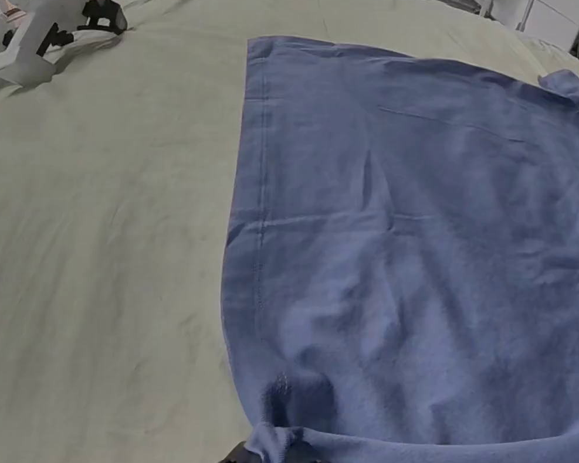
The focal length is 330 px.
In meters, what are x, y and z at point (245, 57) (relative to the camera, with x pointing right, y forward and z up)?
(-0.046, 0.347, 0.199)

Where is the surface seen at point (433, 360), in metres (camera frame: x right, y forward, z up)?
(0.072, 0.146, -0.060)

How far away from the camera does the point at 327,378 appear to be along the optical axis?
13.5 cm

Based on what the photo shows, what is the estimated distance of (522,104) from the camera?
1.164 ft

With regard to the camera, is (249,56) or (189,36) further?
(189,36)

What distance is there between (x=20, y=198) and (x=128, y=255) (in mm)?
128

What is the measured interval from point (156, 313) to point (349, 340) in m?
0.10

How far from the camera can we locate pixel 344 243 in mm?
185

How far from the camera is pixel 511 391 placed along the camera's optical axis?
0.14m

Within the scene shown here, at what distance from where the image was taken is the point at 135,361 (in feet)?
0.45

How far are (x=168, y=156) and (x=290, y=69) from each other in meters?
0.17

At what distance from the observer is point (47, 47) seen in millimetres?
372

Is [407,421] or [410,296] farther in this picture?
[410,296]

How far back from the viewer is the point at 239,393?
0.433 feet

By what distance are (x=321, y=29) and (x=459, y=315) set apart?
1.427 feet

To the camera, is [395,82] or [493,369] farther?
[395,82]

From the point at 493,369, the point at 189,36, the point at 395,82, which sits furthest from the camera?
the point at 189,36

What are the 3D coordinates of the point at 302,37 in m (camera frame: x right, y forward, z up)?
(0.020, 0.398, 0.257)

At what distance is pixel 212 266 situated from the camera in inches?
6.80

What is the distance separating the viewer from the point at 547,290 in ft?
0.58

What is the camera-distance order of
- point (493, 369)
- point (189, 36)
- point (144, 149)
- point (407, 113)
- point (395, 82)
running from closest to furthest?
point (493, 369)
point (144, 149)
point (407, 113)
point (395, 82)
point (189, 36)

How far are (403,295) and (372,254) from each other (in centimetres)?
2.9

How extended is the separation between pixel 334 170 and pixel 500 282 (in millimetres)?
129
